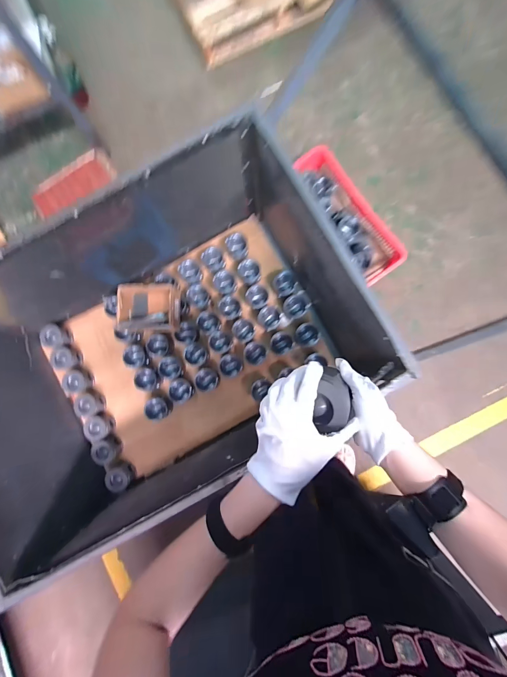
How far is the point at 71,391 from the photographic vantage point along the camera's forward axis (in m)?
1.12

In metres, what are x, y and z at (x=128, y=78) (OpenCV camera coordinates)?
(-0.605, -1.252, 1.414)

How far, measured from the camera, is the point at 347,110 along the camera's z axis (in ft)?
4.41

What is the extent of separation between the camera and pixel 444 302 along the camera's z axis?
1.27 metres

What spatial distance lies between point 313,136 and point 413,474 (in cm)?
155.1

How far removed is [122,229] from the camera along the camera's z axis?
93.1 cm

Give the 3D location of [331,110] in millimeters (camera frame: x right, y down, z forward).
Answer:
(359, -1052, 1355)

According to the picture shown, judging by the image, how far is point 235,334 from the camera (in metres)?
1.11

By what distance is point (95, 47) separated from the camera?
1707 mm

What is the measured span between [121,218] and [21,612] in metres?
1.53

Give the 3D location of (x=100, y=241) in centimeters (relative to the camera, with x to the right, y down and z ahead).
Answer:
(-47.0, -29.9, 90.2)

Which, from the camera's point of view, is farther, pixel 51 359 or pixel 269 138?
pixel 51 359

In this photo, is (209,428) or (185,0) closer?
(209,428)

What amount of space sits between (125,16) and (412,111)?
1.67m

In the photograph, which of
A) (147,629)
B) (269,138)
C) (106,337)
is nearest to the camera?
(147,629)

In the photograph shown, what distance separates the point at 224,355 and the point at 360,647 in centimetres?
90.5

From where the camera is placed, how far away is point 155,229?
112.8 centimetres

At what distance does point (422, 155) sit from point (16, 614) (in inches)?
103.63

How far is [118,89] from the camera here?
148.5 cm

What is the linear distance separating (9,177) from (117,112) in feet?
2.12

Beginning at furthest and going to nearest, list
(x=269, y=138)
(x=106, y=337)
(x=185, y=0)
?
(x=185, y=0) → (x=106, y=337) → (x=269, y=138)

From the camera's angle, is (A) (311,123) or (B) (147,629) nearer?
(B) (147,629)

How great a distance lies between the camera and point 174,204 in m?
1.11
